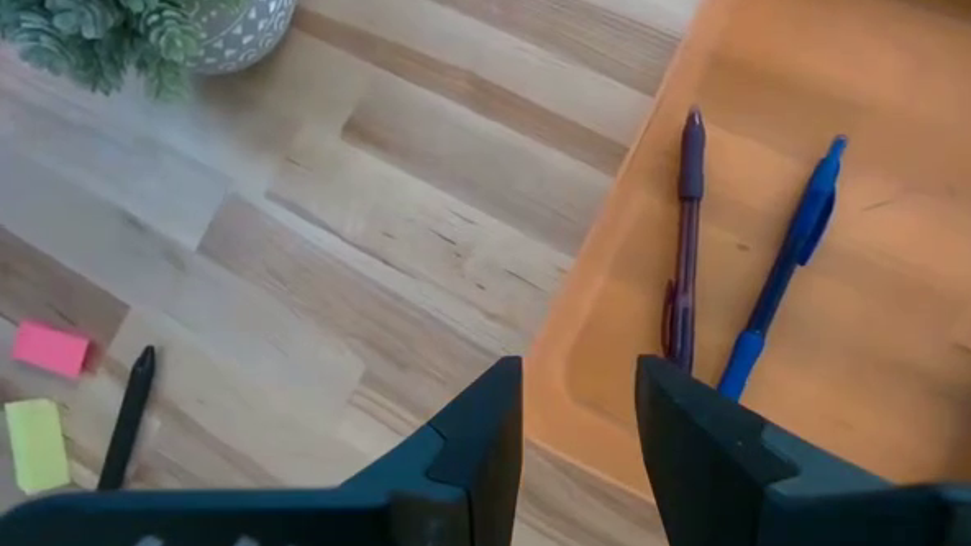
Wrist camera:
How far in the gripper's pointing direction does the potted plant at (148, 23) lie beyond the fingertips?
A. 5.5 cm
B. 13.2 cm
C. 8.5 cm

B

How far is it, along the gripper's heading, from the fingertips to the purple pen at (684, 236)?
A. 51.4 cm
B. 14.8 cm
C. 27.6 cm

B

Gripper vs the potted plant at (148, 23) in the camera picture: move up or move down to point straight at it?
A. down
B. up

B

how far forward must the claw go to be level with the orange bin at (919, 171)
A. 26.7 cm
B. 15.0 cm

B

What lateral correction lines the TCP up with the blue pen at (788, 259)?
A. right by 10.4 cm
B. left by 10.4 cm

A

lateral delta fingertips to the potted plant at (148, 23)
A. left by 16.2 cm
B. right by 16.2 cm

A

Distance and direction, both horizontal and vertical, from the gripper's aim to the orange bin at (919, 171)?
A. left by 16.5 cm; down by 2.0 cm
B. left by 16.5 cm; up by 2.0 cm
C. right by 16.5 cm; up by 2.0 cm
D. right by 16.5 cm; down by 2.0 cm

C

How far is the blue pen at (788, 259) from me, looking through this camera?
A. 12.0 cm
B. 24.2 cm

B

